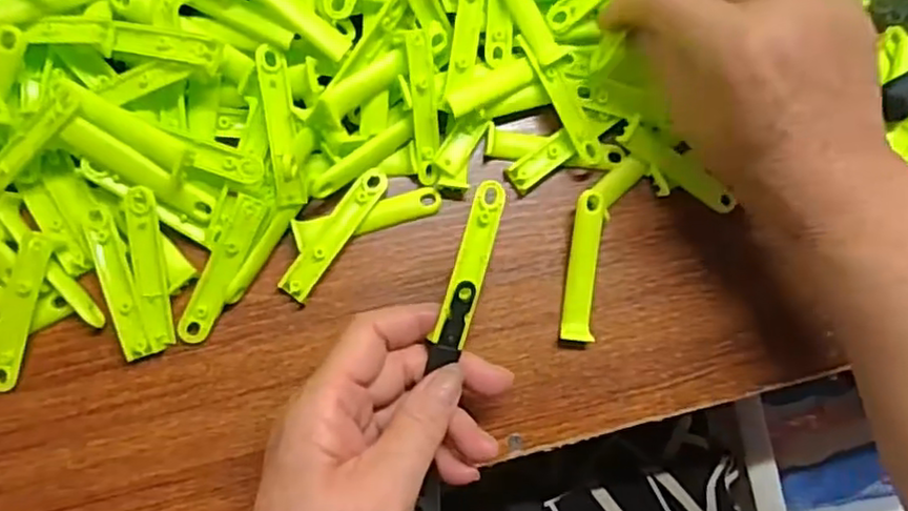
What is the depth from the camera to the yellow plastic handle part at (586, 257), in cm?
35.5
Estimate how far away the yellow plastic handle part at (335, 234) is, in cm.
34.3
